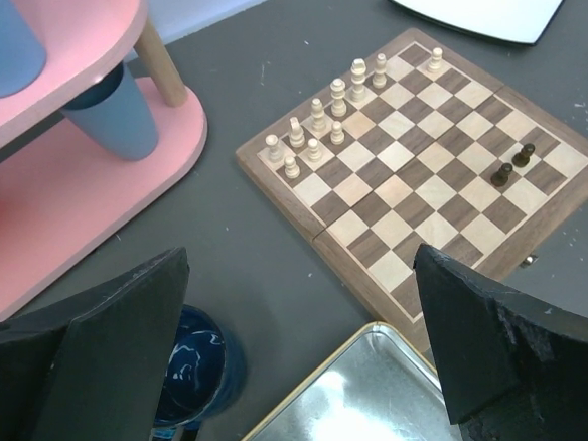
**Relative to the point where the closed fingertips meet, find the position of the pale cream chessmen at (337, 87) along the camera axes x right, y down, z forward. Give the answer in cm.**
(4.2, -14.6, 26.9)

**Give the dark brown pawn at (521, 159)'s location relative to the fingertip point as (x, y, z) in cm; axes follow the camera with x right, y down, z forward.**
(22.5, -6.6, 24.5)

